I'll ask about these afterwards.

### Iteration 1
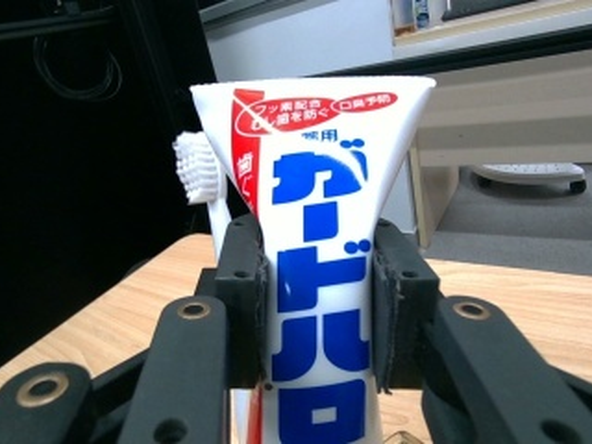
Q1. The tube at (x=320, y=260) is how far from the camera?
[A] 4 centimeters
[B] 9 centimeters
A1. B

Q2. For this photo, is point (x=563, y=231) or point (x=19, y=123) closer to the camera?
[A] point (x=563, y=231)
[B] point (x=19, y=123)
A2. B

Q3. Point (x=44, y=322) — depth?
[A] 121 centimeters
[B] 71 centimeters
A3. A


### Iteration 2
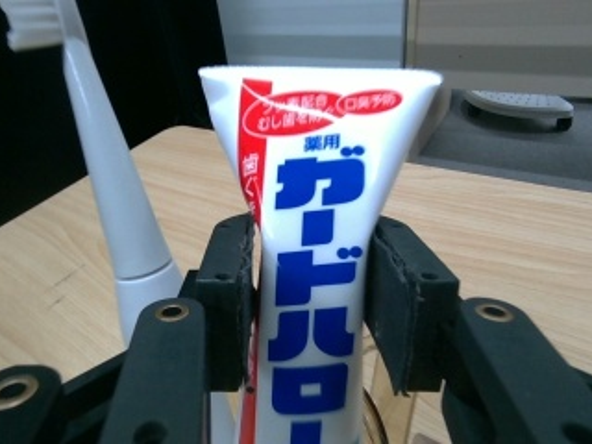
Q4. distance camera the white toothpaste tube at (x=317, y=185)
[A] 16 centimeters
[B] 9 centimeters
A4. B

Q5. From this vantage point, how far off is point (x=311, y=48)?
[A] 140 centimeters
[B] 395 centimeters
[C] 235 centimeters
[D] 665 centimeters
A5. A

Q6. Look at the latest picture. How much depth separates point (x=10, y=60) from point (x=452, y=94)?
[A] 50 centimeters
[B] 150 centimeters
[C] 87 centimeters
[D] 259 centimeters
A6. C

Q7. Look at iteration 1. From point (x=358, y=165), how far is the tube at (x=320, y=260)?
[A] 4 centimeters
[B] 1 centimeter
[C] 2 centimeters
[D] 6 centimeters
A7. C

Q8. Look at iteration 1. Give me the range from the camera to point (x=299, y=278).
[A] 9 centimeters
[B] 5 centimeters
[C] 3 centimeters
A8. A

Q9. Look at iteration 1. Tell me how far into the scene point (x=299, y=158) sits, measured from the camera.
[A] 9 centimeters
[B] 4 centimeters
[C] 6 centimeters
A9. A

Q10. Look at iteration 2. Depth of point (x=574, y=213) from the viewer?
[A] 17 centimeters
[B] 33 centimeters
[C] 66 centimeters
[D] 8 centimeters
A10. B

